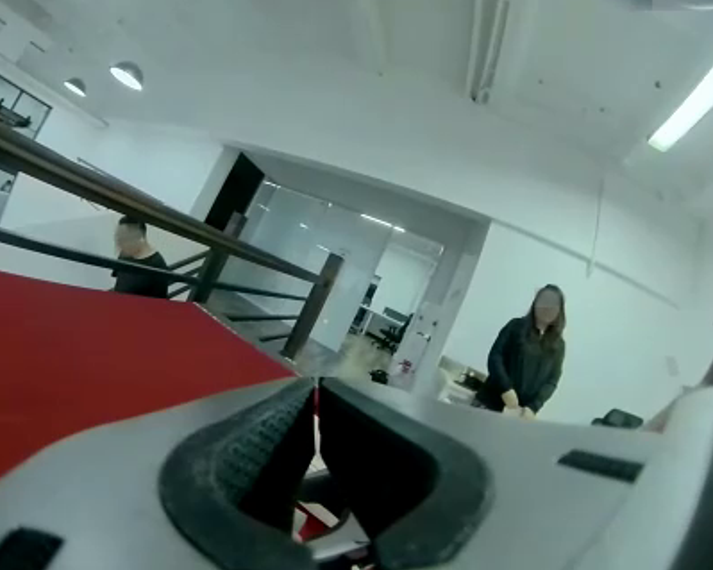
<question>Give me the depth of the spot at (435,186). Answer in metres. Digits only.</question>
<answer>2.53</answer>
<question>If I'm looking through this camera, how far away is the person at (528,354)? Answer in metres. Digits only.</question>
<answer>1.69</answer>
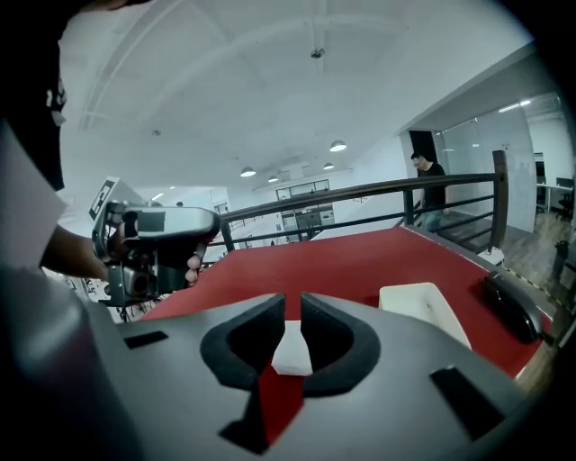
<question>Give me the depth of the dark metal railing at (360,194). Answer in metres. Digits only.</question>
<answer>0.80</answer>
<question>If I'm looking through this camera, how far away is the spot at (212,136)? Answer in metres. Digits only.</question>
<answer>3.16</answer>
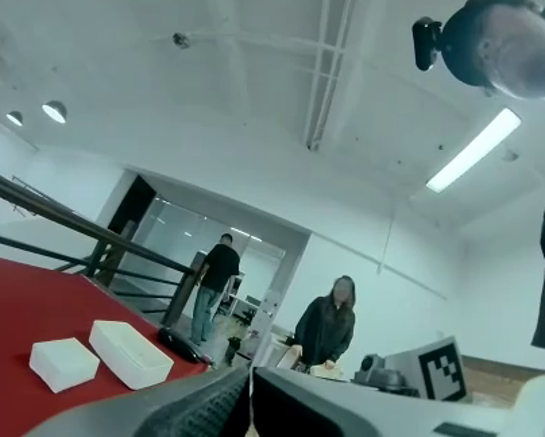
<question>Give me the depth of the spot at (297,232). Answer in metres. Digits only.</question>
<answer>3.89</answer>
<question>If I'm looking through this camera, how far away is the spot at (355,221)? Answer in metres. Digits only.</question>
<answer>2.87</answer>
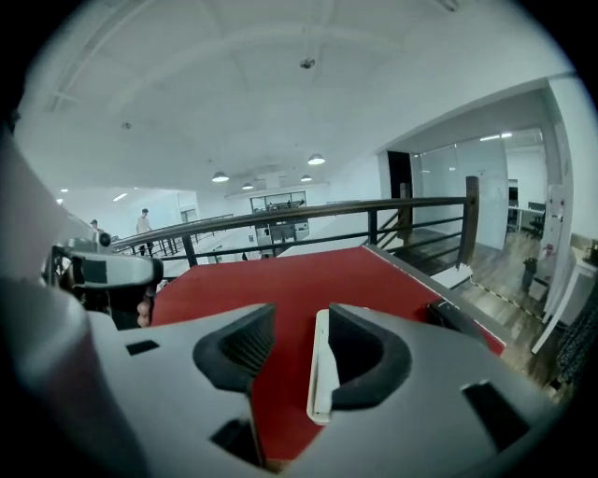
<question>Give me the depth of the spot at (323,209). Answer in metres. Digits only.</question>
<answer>0.91</answer>
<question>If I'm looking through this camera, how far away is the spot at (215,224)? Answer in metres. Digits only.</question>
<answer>0.87</answer>
